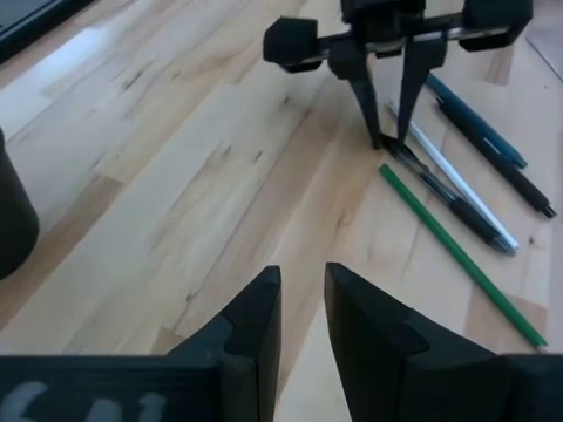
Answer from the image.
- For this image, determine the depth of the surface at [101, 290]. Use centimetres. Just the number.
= 24.9
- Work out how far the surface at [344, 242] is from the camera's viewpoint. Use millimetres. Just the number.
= 277
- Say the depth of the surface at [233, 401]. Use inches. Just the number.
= 1.5
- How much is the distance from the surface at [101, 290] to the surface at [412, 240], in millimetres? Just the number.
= 220
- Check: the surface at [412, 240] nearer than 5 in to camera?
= No.
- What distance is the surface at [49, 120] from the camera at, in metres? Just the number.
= 0.344
